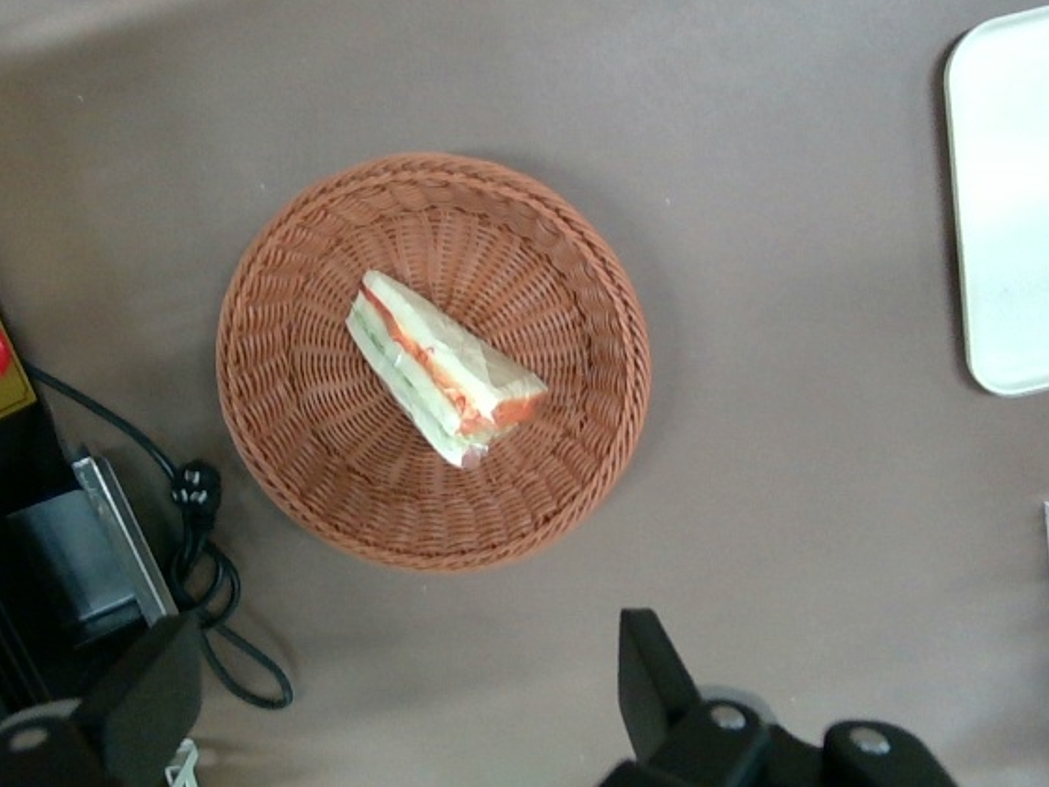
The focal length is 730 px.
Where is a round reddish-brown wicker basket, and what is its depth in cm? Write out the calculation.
Position in the image: (267, 431)
Opposite edges: (216, 363), (650, 363)
Apparent span = 650 - 216 = 434 px
Physical span ≈ 29.0 cm
Depth = focal length × physical span / apparent span = 730 × 29.0 / 434 = 48.8 cm
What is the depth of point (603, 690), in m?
0.60
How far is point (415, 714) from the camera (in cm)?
60.3
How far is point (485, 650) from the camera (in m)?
0.59
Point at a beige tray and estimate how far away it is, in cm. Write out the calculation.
Position in the image: (1044, 205)
Opposite edges: (1026, 12), (1026, 393)
Apparent span = 393 - 12 = 381 px
Physical span ≈ 26.7 cm
Depth = focal length × physical span / apparent span = 730 × 26.7 / 381 = 51.2 cm
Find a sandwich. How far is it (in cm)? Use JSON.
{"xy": [443, 370], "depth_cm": 44.8}
